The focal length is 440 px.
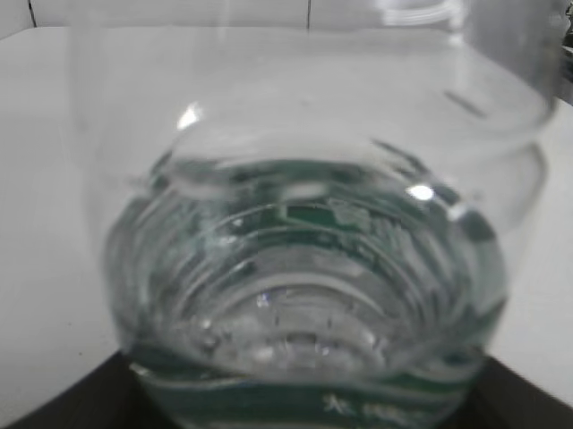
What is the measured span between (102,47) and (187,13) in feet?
0.574

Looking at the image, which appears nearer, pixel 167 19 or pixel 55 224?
pixel 55 224

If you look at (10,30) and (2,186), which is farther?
(10,30)

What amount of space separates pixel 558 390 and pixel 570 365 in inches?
0.49

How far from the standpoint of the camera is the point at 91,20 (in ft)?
2.169

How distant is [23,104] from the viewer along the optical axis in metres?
0.376

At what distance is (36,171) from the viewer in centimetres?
27.6

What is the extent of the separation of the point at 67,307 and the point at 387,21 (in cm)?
66.1

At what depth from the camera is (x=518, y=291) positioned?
19.1 cm

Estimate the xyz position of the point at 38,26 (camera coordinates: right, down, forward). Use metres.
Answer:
(-0.376, -0.264, 0.675)

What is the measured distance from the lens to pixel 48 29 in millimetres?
635

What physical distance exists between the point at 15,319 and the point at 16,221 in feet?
0.244

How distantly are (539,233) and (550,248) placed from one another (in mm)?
13

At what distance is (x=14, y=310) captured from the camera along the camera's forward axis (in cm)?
17.9

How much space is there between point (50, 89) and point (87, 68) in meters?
0.080

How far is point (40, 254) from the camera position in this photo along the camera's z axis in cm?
20.9

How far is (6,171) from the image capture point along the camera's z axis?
276mm

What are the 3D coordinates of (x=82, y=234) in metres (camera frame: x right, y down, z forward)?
(-0.102, 0.017, 0.221)

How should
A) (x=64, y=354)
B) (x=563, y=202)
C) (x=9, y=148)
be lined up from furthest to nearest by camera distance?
(x=9, y=148) → (x=563, y=202) → (x=64, y=354)

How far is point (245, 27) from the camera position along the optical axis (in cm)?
68.6

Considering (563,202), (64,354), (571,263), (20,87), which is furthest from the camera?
(20,87)

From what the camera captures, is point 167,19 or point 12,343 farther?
point 167,19

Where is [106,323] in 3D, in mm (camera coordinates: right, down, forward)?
(-70, 48, 173)
